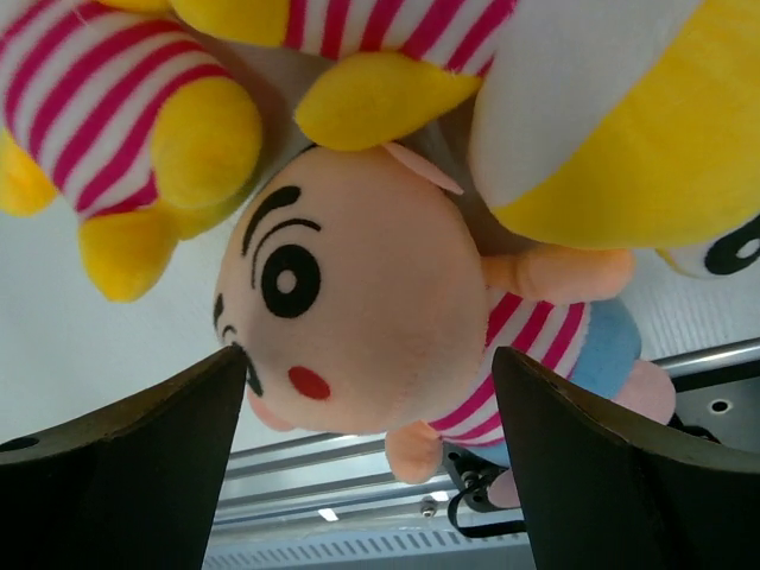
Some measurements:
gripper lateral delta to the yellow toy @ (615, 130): Right: 59 mm
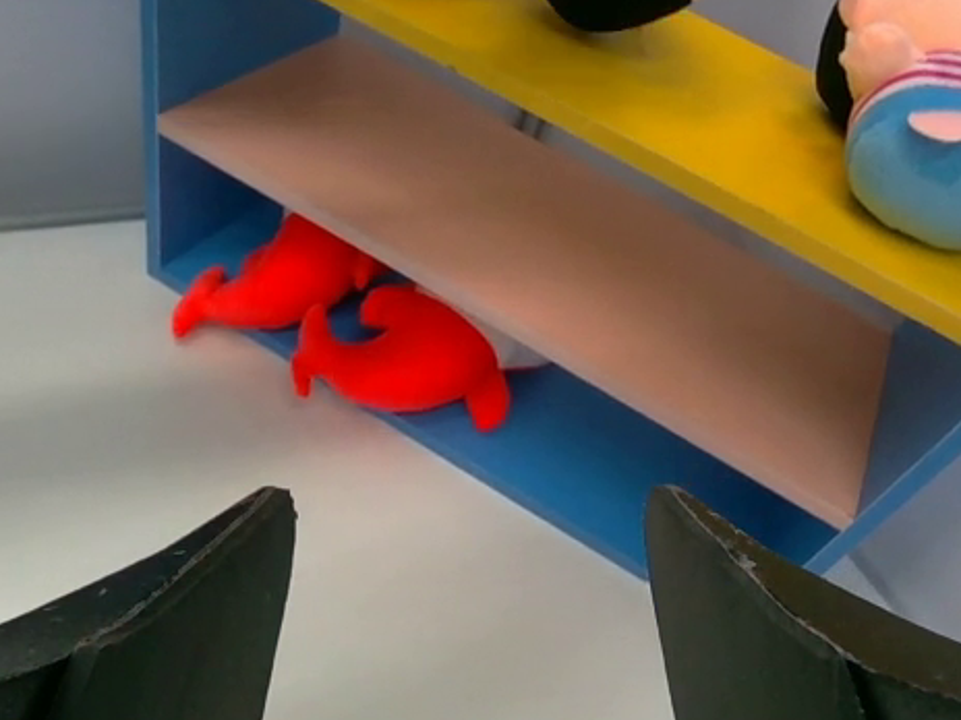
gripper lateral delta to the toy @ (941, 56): Right: 215 mm
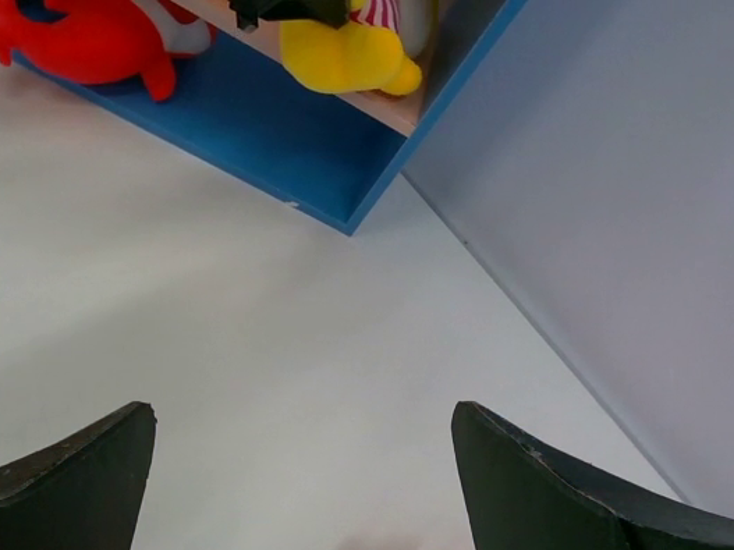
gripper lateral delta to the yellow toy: Right: 39 mm
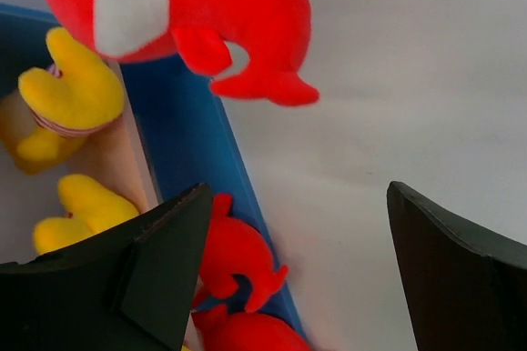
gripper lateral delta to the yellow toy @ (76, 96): Left: 207 mm
